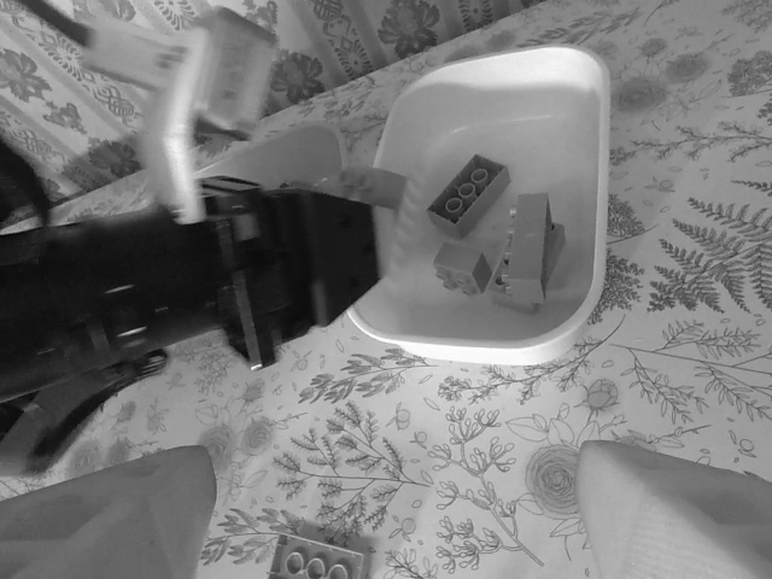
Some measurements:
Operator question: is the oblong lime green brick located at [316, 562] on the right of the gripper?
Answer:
no
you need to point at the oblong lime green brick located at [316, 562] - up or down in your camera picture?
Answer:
down
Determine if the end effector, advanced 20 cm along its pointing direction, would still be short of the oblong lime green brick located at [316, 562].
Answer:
no
